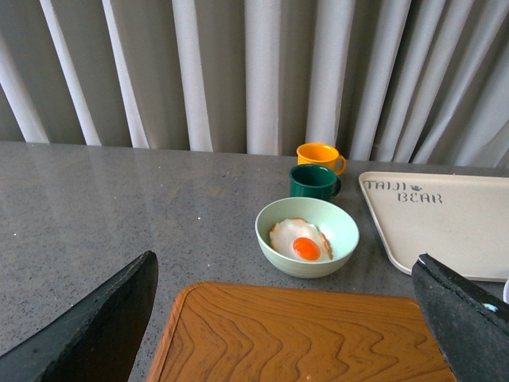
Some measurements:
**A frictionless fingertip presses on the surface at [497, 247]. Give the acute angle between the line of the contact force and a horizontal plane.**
89°.

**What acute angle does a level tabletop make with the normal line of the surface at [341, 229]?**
21°.

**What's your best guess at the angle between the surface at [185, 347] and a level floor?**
1°.

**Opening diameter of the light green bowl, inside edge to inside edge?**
128 mm.

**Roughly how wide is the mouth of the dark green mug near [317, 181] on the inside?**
68 mm.

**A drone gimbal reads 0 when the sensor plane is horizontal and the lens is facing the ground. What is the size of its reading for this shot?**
58°.

